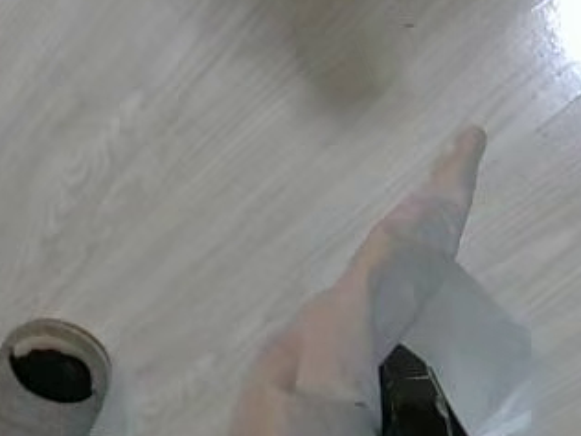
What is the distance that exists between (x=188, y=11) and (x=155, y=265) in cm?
19.6

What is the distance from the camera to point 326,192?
1.780 feet

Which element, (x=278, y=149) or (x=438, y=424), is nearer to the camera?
(x=438, y=424)

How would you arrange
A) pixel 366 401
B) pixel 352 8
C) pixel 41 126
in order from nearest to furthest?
pixel 366 401 → pixel 352 8 → pixel 41 126

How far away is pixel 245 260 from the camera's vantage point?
575 mm

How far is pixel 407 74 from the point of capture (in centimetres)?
50.5

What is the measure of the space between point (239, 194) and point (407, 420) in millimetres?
484

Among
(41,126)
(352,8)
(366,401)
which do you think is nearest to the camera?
(366,401)

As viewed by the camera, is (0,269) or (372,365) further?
(0,269)

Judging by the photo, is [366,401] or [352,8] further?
[352,8]

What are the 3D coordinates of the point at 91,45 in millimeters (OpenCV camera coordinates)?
(-142, -122, 546)

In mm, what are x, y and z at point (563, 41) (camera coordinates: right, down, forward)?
(174, -112, 482)

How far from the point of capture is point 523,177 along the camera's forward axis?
0.513 m

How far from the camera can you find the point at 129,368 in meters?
0.637

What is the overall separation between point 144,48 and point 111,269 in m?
0.180

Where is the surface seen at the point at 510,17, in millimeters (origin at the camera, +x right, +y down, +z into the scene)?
(140, -126, 482)

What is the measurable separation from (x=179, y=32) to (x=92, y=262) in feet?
0.661

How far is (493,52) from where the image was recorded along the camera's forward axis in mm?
490

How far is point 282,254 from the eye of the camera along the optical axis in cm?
56.6

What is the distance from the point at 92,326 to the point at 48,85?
202 mm

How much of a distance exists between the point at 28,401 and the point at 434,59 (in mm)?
423

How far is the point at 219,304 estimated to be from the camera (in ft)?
1.948

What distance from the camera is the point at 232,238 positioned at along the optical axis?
571mm
